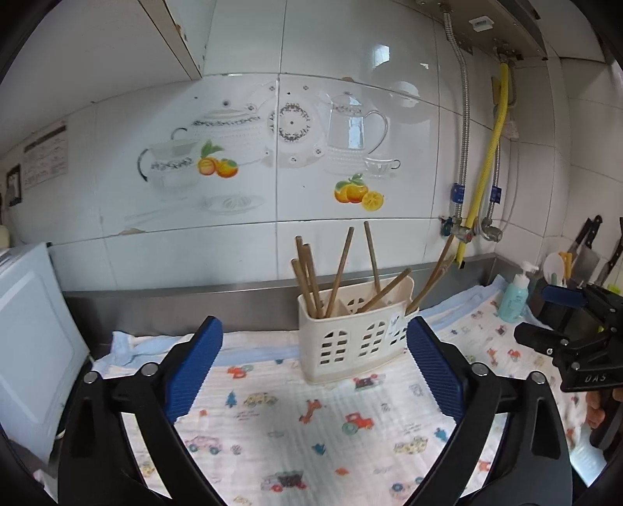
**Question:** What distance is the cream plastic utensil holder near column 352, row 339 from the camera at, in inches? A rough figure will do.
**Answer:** roughly 13 inches

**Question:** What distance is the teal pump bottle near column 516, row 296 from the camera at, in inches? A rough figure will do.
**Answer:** roughly 17 inches

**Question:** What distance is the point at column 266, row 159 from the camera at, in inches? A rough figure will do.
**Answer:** roughly 14 inches

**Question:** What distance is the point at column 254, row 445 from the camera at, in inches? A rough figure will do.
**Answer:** roughly 9 inches

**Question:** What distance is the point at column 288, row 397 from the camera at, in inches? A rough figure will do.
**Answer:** roughly 12 inches

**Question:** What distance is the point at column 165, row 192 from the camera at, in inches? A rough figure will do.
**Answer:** roughly 13 inches

